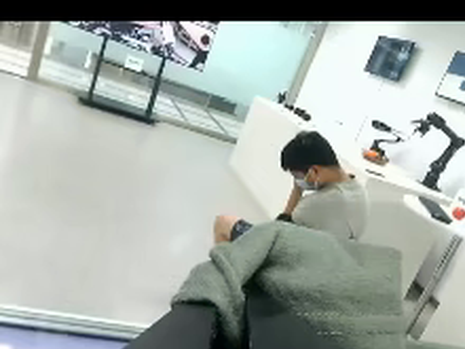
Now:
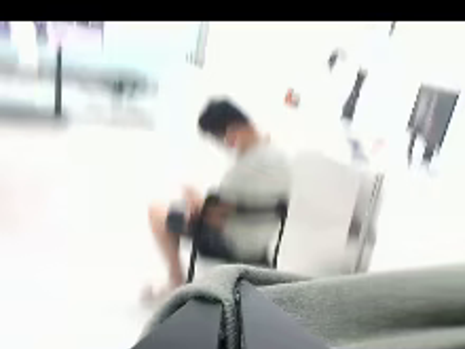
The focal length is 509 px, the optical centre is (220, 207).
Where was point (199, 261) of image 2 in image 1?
hidden
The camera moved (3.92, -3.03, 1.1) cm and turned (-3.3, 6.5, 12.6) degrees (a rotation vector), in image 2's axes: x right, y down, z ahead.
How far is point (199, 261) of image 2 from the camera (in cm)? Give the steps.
Match in image 1: hidden, so can't triangulate
Estimated depth ≈ 168.4 cm
